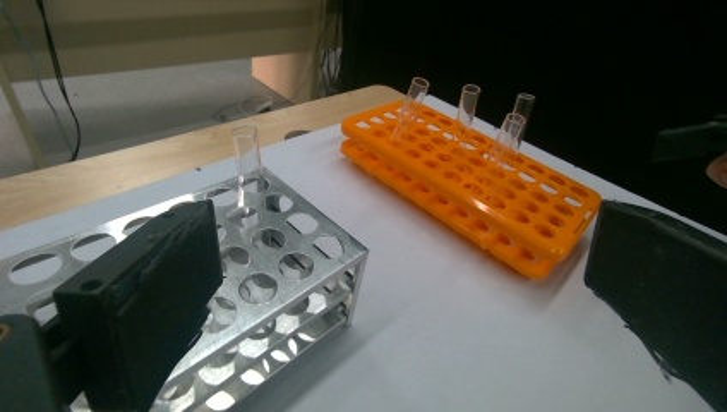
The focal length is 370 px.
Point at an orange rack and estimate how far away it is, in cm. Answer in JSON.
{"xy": [513, 205], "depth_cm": 31.5}
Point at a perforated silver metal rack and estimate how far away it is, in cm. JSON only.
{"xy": [294, 260], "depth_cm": 20.1}
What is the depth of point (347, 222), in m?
0.34
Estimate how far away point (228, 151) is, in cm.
43.2
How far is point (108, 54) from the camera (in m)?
1.25
